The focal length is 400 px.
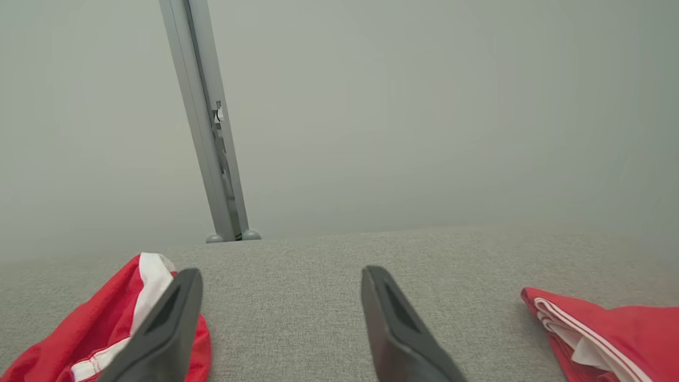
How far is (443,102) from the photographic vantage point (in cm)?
71.5

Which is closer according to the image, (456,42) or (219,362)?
(219,362)

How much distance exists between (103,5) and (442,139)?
613 mm

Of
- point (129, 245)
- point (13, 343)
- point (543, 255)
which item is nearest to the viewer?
point (13, 343)

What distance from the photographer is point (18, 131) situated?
70.3 cm

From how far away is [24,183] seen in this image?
2.442ft

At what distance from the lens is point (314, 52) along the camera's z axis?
0.686 m

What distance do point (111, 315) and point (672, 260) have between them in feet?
3.155

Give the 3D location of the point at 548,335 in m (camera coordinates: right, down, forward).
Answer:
(0.156, 0.109, 0.309)

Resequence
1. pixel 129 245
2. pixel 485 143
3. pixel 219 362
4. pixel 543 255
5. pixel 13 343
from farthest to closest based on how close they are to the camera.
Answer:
1. pixel 129 245
2. pixel 485 143
3. pixel 543 255
4. pixel 13 343
5. pixel 219 362

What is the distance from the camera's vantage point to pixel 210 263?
442 millimetres

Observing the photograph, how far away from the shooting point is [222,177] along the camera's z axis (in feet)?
2.522

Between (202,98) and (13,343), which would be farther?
(202,98)

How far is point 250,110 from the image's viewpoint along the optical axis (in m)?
0.720

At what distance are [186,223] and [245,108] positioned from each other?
270mm

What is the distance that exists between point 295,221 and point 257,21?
1.201 feet

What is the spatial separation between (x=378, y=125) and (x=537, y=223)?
31.5cm

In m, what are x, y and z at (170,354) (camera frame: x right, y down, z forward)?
(-0.033, 0.032, 0.070)

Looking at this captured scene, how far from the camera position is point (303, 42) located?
0.679 m

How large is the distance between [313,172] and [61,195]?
53.3 cm

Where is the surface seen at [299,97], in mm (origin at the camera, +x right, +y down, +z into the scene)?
(-72, -162, 712)

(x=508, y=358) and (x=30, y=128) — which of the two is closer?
(x=508, y=358)

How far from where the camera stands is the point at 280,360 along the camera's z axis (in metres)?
0.282
